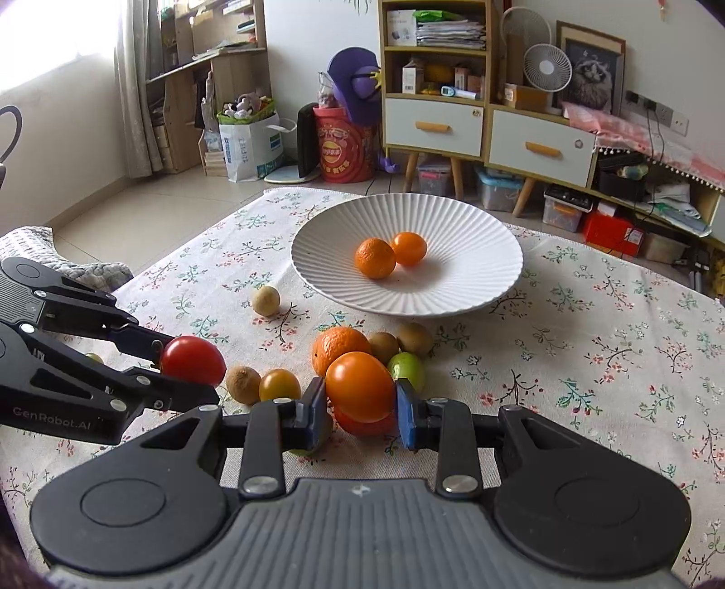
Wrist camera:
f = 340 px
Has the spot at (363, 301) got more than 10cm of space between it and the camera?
yes
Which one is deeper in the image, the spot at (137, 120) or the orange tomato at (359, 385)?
the spot at (137, 120)
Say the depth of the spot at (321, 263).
29.7cm
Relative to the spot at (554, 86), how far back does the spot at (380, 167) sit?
58.7cm
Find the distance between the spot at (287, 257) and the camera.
36.1cm
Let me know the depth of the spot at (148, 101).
155.0cm
